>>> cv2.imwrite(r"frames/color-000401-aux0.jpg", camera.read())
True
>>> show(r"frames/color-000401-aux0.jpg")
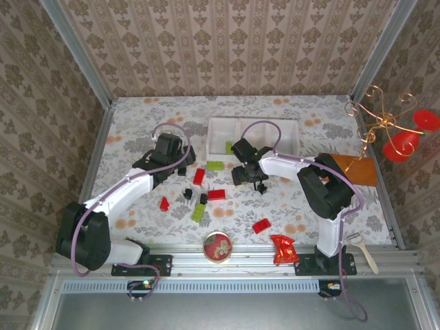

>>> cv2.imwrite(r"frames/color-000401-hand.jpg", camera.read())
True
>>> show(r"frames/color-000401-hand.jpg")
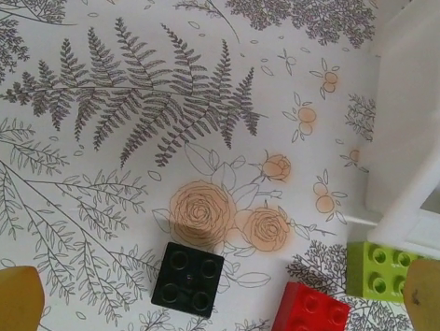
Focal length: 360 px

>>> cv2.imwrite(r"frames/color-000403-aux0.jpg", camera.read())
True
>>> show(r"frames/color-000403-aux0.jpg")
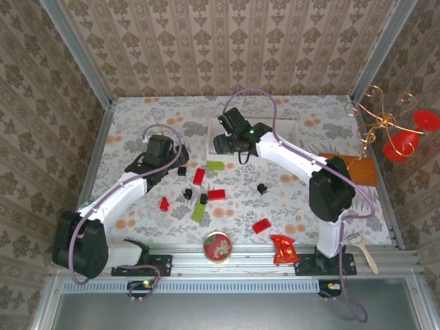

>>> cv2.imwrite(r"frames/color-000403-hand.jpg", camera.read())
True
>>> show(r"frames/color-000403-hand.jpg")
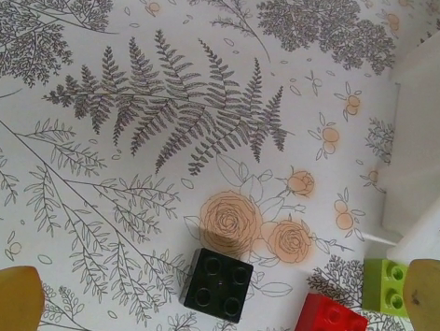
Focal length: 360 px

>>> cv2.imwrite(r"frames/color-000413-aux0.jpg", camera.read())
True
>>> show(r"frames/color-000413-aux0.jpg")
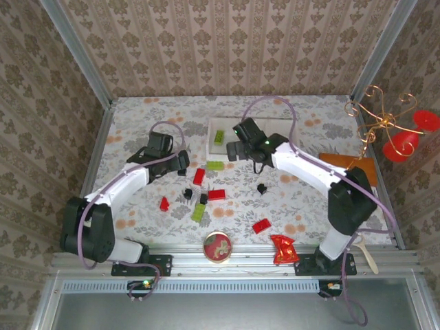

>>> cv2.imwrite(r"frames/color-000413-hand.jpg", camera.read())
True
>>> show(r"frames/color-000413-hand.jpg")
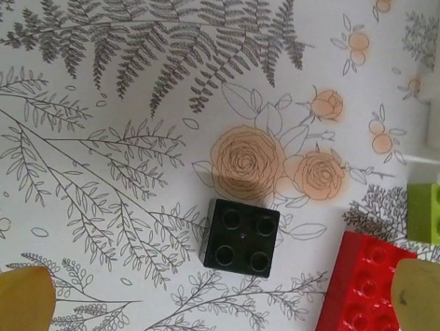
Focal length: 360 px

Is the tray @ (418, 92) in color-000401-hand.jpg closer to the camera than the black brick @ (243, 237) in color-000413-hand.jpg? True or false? False.
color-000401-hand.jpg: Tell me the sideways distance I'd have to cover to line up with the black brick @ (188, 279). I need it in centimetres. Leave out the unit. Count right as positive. -1.6
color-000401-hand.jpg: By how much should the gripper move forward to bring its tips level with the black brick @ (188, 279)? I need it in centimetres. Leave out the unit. 6.9
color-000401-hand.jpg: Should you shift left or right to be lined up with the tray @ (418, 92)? right
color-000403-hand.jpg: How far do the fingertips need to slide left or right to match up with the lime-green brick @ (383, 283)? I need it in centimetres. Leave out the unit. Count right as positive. 10.0
